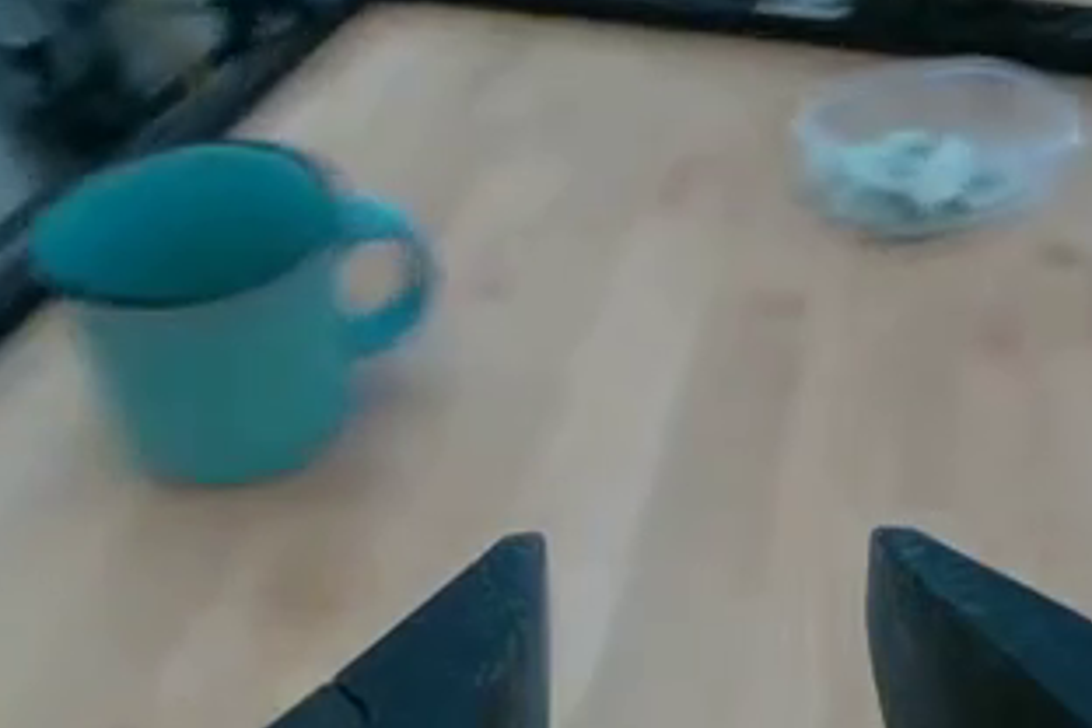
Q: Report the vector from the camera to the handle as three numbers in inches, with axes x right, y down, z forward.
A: (-3.5, -2.2, 17.5)
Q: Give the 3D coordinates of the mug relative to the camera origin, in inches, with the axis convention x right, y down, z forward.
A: (-6.4, -2.0, 18.1)
